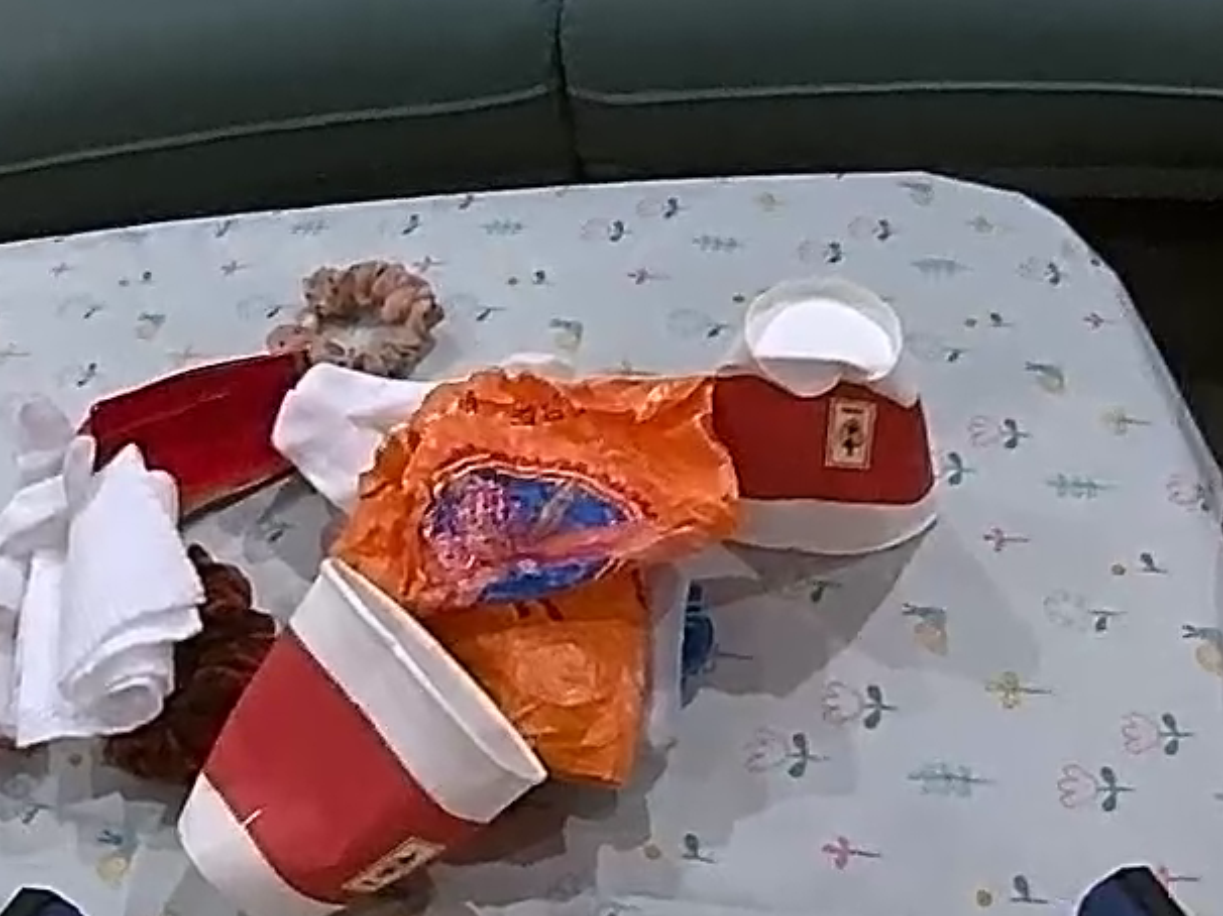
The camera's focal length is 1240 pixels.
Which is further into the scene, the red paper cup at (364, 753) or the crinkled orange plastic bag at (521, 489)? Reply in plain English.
Ranking the red paper cup at (364, 753) and the crinkled orange plastic bag at (521, 489) by depth, the farther comes out as the crinkled orange plastic bag.
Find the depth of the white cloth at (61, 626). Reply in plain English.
The estimated depth of the white cloth at (61, 626) from the camera is 14.9 inches.
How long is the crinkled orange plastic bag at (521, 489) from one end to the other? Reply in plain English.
The object referred to as the crinkled orange plastic bag at (521, 489) is roughly 4.7 inches long.
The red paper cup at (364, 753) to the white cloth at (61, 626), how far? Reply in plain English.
The distance of the red paper cup at (364, 753) from the white cloth at (61, 626) is about 5.1 inches.
